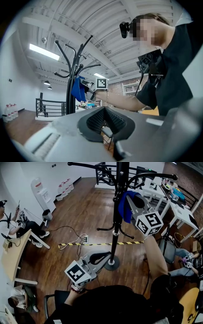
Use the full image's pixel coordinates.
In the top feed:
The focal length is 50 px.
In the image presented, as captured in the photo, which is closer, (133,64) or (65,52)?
(65,52)

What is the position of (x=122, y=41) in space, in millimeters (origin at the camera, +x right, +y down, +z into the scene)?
(673, -1443, 1325)

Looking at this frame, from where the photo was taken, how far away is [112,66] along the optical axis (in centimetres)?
239.4

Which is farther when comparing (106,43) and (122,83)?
(122,83)

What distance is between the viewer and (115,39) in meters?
1.27

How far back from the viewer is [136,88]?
272.4 cm

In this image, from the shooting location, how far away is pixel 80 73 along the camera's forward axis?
299.5 cm

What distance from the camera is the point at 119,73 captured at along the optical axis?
3.09m

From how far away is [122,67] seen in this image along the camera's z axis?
2841mm

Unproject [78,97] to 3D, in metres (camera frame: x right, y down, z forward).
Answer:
(-0.122, 0.080, 0.221)

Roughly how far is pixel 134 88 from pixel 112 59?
7.492ft

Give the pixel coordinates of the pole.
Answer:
(69, 91)

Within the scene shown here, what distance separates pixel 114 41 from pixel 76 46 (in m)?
1.36

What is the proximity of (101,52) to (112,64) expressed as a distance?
3.185ft

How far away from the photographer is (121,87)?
3377 millimetres

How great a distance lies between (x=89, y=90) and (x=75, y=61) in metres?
0.24

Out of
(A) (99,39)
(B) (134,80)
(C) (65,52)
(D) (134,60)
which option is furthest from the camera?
(B) (134,80)

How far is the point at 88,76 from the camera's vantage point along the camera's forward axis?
3.42m
